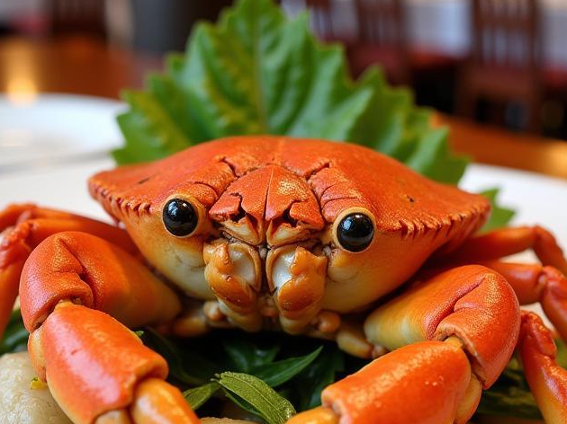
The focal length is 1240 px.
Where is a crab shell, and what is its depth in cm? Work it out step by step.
Position in the image: (286, 225)
Opposite edges: (106, 211), (474, 230)
Size in pixels = √((474 - 106)² + (230 - 211)²) = 368 px
Physical size ≈ 12.6 cm
Distance = focal length × physical size / size in pixels = 1240 × 12.6 / 368 = 42.5 cm
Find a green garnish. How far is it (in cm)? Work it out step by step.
Position in the image: (277, 92)
Opposite edges: (125, 92), (445, 126)
Size in pixels = √((445 - 125)² + (126 - 92)²) = 322 px
Physical size ≈ 14.4 cm
Distance = focal length × physical size / size in pixels = 1240 × 14.4 / 322 = 55.5 cm
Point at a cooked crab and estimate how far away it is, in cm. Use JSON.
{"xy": [290, 279], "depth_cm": 41.5}
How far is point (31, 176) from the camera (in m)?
0.612
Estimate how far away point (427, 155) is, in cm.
53.6
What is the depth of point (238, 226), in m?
0.414
